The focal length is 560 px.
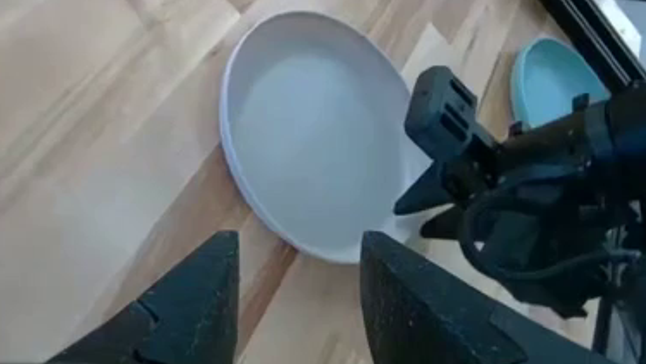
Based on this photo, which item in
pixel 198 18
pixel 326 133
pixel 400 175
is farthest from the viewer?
pixel 400 175

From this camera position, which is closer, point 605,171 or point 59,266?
point 59,266

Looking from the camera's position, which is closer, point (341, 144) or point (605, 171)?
point (605, 171)

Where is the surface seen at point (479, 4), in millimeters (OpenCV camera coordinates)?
(165, -190, 611)

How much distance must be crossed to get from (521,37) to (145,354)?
0.659 m

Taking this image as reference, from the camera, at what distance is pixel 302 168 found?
39.5 cm

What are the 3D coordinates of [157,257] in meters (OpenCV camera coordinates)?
(-0.094, 0.043, 0.311)

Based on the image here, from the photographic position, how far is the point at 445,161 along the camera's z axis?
1.122 feet

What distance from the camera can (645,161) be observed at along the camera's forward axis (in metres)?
0.300

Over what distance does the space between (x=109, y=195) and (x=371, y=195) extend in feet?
0.663

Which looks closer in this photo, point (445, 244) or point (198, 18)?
point (198, 18)

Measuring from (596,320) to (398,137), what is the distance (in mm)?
291

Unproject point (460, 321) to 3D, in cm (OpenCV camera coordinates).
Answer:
(1.7, 1.7, 7.3)

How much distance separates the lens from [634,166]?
0.304 m

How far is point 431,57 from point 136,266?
34.6 centimetres

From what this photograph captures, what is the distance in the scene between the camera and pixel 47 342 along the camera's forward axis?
0.862 ft

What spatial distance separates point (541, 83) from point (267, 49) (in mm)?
365

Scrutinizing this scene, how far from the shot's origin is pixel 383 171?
17.58 inches

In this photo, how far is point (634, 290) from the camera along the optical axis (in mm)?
262

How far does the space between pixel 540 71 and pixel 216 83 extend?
16.56 inches

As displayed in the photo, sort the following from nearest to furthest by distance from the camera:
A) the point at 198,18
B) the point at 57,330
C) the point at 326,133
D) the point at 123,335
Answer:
1. the point at 123,335
2. the point at 57,330
3. the point at 198,18
4. the point at 326,133

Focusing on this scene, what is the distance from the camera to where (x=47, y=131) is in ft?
0.943

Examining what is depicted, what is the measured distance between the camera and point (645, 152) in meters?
0.298
